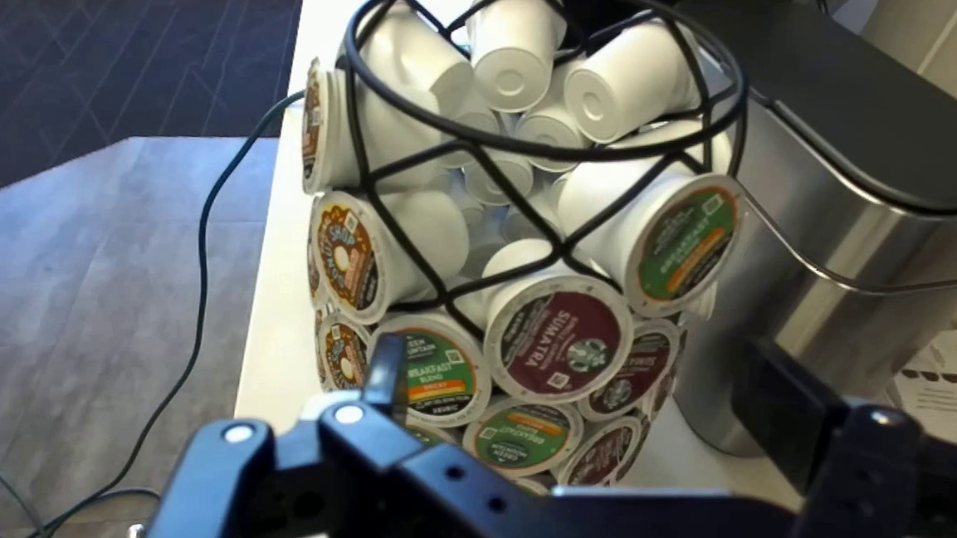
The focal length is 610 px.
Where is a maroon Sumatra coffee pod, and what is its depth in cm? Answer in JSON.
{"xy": [607, 403], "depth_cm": 24.4}
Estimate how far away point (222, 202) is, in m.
1.90
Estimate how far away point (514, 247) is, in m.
0.21
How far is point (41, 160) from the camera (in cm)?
200.1
